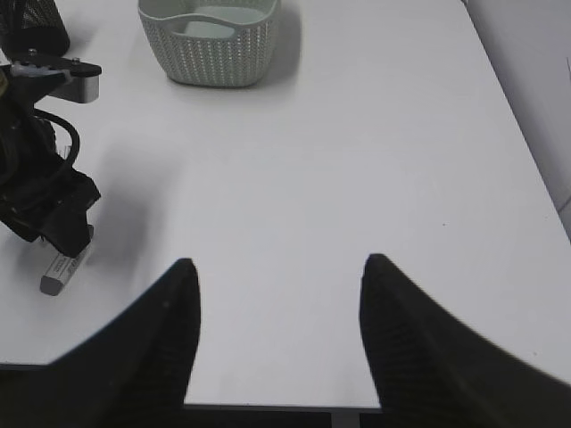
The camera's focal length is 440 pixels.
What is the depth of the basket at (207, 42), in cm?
47.9
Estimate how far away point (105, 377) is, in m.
0.068
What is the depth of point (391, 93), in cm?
51.5
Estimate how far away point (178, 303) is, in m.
0.097
